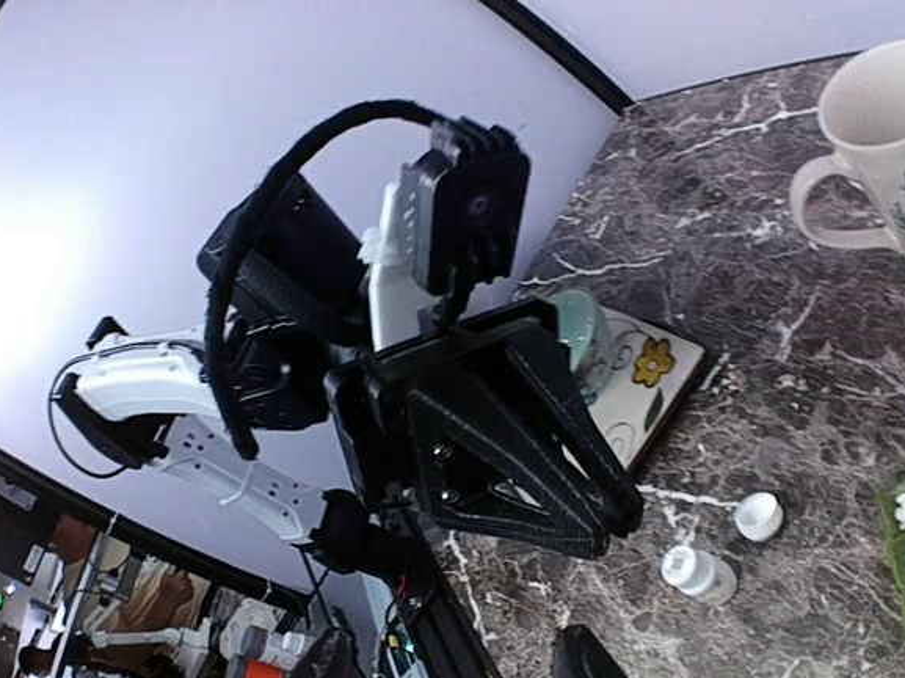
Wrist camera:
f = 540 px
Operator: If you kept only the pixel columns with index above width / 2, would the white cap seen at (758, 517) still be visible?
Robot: yes
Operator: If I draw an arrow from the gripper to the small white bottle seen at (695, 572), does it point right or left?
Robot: right
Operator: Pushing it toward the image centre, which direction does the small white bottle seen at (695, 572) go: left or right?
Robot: left
